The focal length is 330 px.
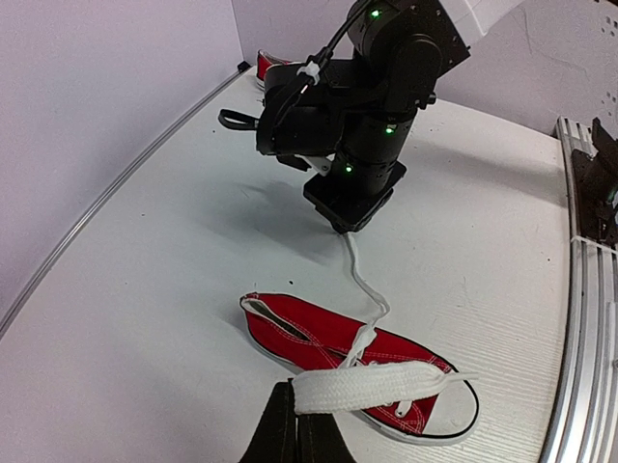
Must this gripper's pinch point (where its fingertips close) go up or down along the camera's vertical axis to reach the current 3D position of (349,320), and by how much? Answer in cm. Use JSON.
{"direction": "down", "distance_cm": 4.1}

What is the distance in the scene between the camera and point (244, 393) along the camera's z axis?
0.304 m

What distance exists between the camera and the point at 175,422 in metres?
0.287

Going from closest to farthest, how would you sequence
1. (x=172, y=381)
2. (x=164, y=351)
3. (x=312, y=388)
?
(x=312, y=388), (x=172, y=381), (x=164, y=351)

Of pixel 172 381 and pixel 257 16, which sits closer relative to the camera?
pixel 172 381

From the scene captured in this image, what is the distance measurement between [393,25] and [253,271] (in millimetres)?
305

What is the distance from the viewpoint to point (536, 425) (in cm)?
23.6

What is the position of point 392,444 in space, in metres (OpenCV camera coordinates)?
(0.087, 0.208, 0.257)

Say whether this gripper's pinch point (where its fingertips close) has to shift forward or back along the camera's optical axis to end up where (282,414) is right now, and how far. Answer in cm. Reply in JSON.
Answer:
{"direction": "back", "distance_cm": 2.2}

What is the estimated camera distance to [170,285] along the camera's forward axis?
1.280 feet

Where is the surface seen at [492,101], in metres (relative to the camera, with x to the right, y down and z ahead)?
(0.383, -0.247, 0.549)

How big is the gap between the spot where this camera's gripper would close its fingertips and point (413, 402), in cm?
19.9

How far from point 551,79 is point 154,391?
2.606ft

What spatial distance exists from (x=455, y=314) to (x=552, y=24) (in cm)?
52.2

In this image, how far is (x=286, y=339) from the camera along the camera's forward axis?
0.275m

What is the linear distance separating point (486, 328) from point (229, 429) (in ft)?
0.961

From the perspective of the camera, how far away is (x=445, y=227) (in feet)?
1.312

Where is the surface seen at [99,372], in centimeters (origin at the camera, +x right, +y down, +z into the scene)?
(-24.5, 18.0, 32.2)

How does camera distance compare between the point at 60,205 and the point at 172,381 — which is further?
the point at 60,205

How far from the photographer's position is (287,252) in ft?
1.323

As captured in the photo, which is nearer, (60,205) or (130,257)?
(130,257)

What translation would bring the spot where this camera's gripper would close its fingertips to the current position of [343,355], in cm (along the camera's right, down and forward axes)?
(3.7, 6.2, 17.9)

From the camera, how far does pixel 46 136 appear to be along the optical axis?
40.9 centimetres

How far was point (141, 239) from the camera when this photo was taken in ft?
1.447

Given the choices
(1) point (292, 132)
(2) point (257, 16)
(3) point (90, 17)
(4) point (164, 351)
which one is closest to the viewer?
(1) point (292, 132)

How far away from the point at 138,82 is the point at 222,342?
20.03 inches

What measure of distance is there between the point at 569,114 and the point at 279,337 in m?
0.664
